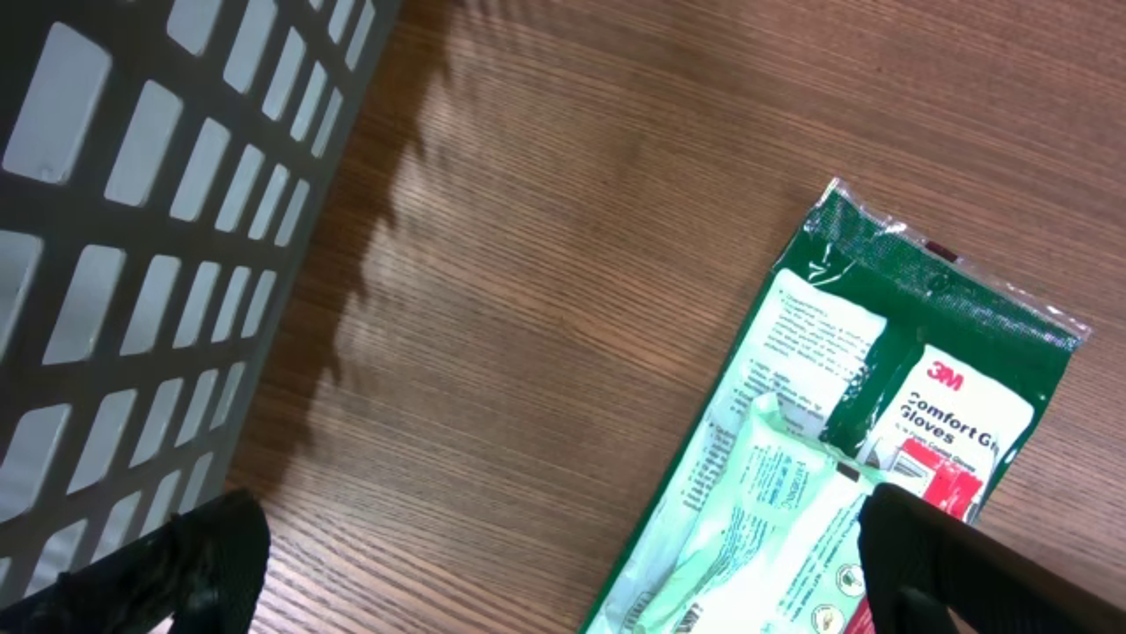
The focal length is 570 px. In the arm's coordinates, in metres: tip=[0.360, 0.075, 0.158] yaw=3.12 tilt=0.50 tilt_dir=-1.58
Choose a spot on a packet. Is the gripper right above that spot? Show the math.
Packet: at (908, 354)
Spot straight below the gripper: (563, 406)
Gap right in the image ≈ 0.152 m
Gap up in the image ≈ 0.026 m
Image right, in the arm's axes = (cos(yaw), sin(yaw)) = (cos(3.12), sin(3.12)) = (-1.000, 0.022)
Image up, in the arm's axes = (-sin(yaw), cos(yaw)) = (-0.022, -1.000)
Move = gap right × image right + gap up × image up = 0.152 × (-1.000, 0.022) + 0.026 × (-0.022, -1.000) = (-0.153, -0.023) m
Goal = tip + move = (0.360, 0.075) + (-0.153, -0.023) = (0.207, 0.052) m
Distance to move = √((-0.153)² + (-0.023)²) = 0.155 m
Lined up (within 0.02 m)? 0.155 ≥ 0.02, so no
